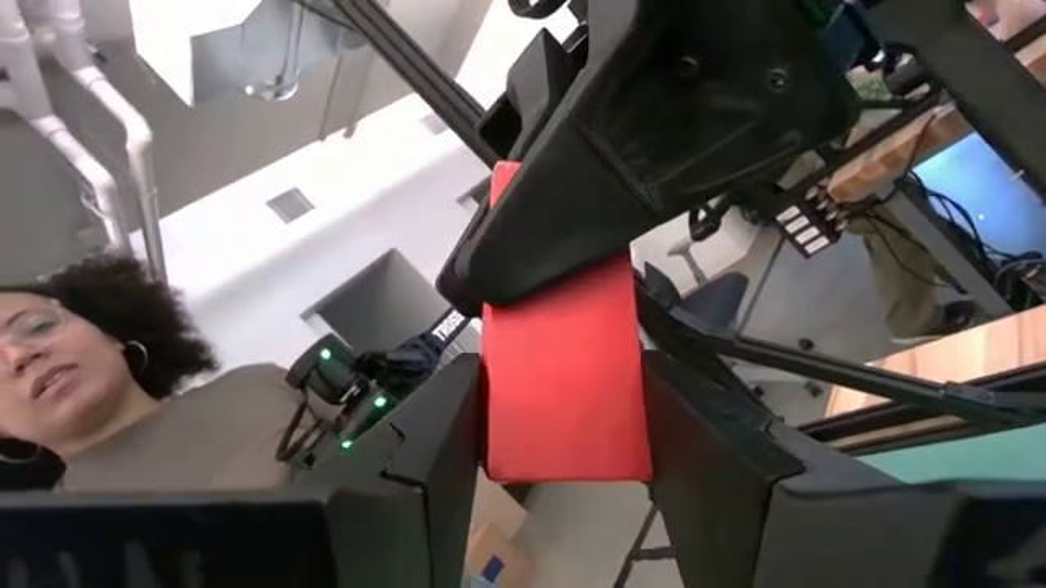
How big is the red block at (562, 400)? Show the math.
Real span ≈ 3.5 cm
Opposite edges: (552, 288), (570, 478)
Apparent span = √((570 - 552)² + (478 - 288)²) = 191 px
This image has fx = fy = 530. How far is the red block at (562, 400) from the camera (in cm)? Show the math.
Distance from the camera = focal length · real span / apparent span = 530 · 3.5 / 191 = 9.7 cm
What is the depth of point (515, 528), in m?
3.83
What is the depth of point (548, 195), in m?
0.10
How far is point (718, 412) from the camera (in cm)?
7.8
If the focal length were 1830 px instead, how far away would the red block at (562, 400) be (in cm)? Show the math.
Distance from the camera = focal length · real span / apparent span = 1830 · 3.5 / 191 = 33.5 cm
